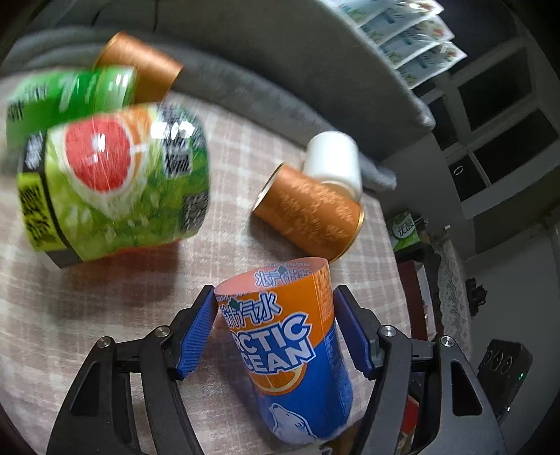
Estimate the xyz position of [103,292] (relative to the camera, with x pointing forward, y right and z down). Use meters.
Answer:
(0.099, -0.109, 0.038)

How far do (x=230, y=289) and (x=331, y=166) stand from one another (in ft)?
0.557

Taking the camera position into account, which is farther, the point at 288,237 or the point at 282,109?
the point at 282,109

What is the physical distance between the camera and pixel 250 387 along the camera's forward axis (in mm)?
130

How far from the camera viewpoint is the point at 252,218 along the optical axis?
0.658 ft

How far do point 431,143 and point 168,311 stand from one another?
542mm

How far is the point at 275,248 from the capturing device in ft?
0.665

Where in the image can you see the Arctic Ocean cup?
[292,345]

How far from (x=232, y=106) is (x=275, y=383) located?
0.932 feet

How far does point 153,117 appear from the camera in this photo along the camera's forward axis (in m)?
0.076

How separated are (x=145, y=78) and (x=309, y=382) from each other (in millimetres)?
249

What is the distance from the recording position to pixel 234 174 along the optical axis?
0.684 feet

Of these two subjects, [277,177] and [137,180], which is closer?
[137,180]

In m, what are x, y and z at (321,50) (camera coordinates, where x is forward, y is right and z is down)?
(0.206, 0.061, -0.243)

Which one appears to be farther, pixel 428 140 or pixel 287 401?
pixel 428 140

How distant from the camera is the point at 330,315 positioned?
0.320ft

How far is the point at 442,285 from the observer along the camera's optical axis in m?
0.804

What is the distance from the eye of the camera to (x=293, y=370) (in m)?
0.085
